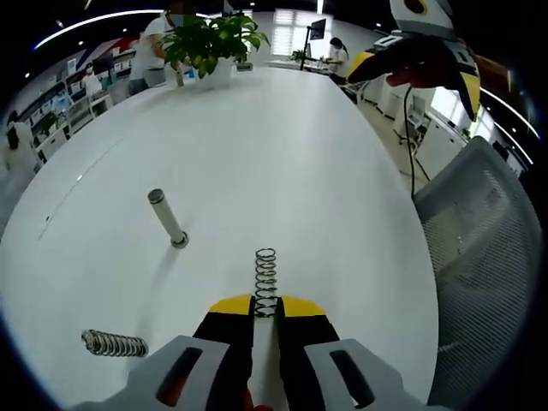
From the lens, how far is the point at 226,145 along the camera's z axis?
0.807 feet

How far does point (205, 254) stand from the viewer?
139mm

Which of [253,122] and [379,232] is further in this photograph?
[253,122]

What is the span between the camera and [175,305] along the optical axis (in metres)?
0.110

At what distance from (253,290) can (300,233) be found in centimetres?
6.5

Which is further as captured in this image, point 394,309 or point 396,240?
point 396,240

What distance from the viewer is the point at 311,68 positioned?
2.145 meters

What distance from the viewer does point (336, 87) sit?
2.506 feet

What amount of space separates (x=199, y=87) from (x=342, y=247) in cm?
69.4

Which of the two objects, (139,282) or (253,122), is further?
(253,122)

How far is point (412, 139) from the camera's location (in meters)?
2.218

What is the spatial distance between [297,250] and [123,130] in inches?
19.32

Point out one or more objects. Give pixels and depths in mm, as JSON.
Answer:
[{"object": "spring", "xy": [266, 276], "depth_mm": 132}]

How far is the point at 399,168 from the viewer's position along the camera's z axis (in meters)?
1.740

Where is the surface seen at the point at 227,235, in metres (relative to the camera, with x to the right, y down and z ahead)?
(-0.037, 0.018, 0.154)

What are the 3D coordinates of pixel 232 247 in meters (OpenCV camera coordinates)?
(-0.031, 0.028, 0.146)

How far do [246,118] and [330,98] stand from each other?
1.332ft

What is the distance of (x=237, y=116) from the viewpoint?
32.8 centimetres
